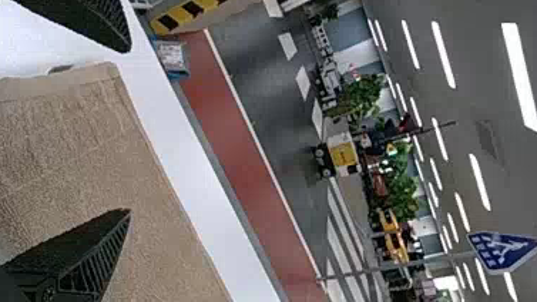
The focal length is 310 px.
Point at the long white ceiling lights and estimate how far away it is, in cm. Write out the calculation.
Position in the image: (520, 73)
Edge pixels: (508, 23), (533, 130)
Apparent size = sqrt((533 - 508)^2 + (130 - 23)^2) = 110 px
Real size: about 121.3 cm
Depth = focal length * real size / apparent size = 310 * 121.3 / 110 = 341.8 cm
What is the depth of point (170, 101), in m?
0.41
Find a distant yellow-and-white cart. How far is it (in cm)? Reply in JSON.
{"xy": [342, 154], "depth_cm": 531.0}
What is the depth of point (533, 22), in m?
2.82
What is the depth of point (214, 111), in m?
2.43
